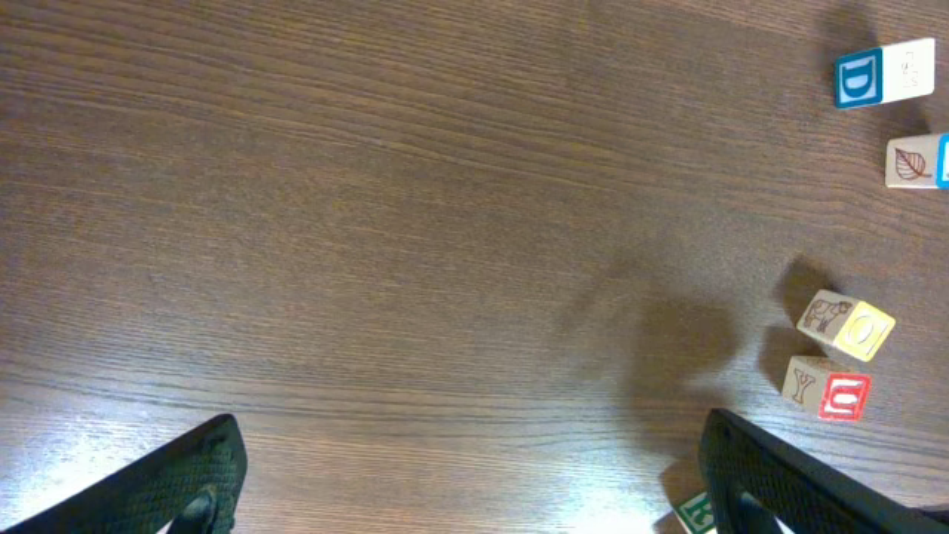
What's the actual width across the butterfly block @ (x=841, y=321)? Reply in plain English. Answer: For the butterfly block @ (x=841, y=321), the width is 3.0 cm.
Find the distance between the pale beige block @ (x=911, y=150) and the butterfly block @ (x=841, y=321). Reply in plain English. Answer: As the crow flies, the pale beige block @ (x=911, y=150) to the butterfly block @ (x=841, y=321) is 11.0 cm.
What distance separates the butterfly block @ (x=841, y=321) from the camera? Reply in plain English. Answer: In this image, the depth of the butterfly block @ (x=841, y=321) is roughly 28.8 cm.
